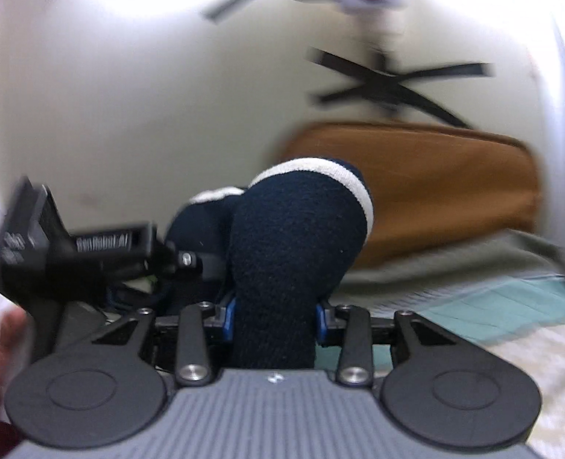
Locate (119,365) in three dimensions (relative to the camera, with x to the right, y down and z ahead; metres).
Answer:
(-0.043, 0.034, 0.056)

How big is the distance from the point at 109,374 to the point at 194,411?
1.01 inches

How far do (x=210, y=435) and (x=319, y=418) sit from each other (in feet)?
0.072

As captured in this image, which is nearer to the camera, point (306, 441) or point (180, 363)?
point (306, 441)

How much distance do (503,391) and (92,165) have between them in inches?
22.23

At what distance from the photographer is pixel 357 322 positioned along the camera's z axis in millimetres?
90

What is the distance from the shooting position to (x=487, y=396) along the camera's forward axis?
0.041 m

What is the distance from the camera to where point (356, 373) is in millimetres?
59

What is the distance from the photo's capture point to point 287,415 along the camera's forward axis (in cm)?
4.7

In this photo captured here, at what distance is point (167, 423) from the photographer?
0.042 m

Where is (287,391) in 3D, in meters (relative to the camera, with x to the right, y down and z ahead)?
(0.001, 0.036, 0.054)

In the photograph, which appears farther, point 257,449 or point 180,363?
point 180,363

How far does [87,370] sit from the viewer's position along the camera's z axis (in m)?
0.050

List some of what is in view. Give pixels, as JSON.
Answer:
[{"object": "bunched navy white-banded knit garment", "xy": [297, 243]}, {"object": "brown cushion", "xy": [444, 185]}]

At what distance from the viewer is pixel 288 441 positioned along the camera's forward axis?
0.040 meters

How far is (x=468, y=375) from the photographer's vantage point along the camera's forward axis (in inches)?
1.98

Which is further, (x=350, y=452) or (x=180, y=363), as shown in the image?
(x=180, y=363)
